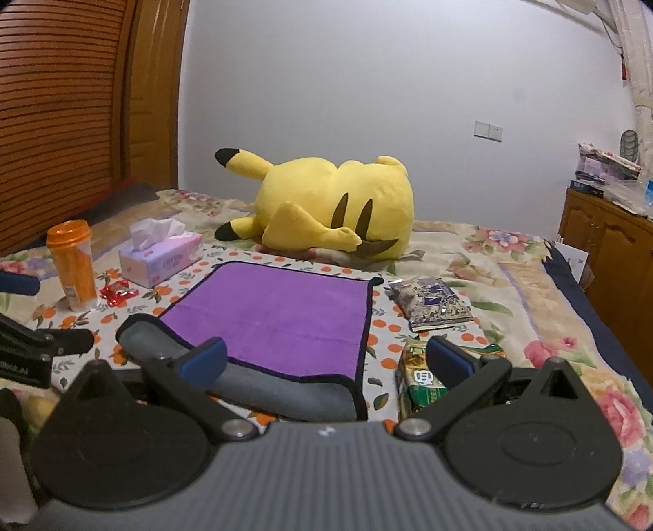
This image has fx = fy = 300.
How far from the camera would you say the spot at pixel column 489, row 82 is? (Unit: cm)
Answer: 127.4 cm
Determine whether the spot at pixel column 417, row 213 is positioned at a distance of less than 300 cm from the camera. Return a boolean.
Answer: True
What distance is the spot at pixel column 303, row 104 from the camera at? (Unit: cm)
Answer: 157.0 cm
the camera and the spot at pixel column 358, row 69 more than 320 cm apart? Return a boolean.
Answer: False
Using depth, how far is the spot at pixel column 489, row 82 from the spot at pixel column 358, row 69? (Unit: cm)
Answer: 74.8 cm
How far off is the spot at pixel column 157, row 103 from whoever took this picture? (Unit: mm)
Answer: 1491 mm
